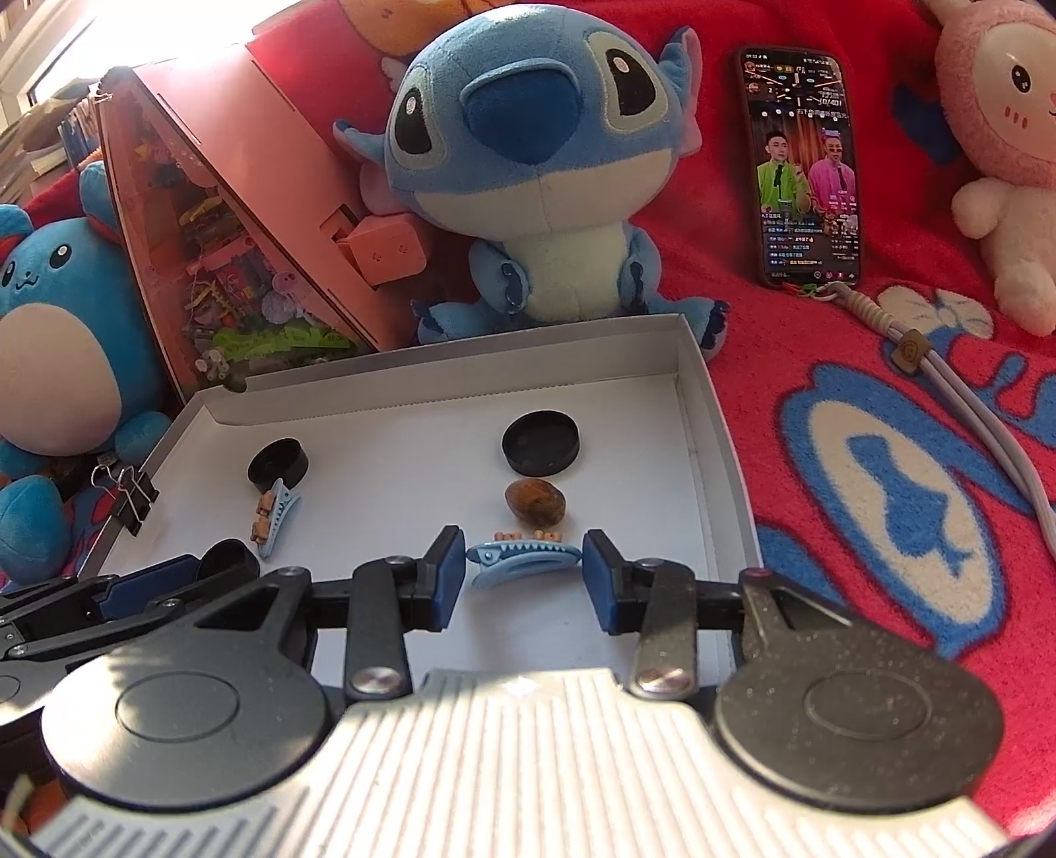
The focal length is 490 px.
Q: If a curtain were drawn across the photo starting from the left edge, would the phone be hidden before the centre is?
(A) yes
(B) no
A: (B)
Q: Moving from the brown stone to the phone, does the horizontal pixel coordinate increase?
(A) no
(B) yes
A: (B)
Q: If an opening were sized for the phone but the brown stone needed to pass through, would it be too narrow or too wide?
(A) too wide
(B) too narrow
A: (A)
Q: Which would take more copies to span the length of a table: the phone or the brown stone?
(A) the brown stone
(B) the phone
A: (A)
